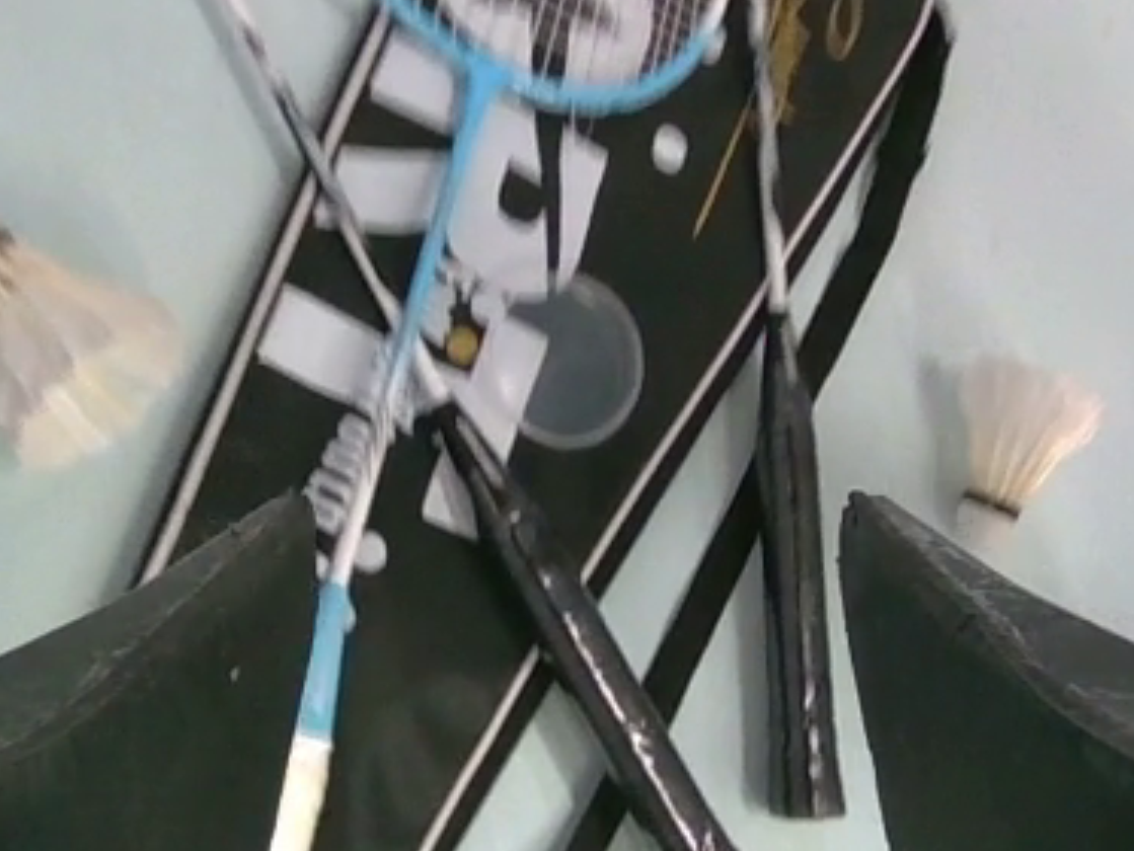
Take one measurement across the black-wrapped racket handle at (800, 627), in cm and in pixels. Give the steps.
Actual size ≈ 20.1 cm
Endpoints: (789, 319), (807, 818)
Apparent size = √((807 − 789)² + (818 − 319)²) = 499 px
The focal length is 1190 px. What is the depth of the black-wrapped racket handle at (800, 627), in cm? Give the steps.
Depth = focal length × actual size / apparent size = 1190 × 20.1 / 499 = 47.9 cm
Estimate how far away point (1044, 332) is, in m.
0.610
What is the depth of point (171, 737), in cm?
9.7
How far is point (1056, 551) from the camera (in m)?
0.580
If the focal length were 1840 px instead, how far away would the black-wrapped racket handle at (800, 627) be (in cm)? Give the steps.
Depth = focal length × actual size / apparent size = 1840 × 20.1 / 499 = 74.1 cm
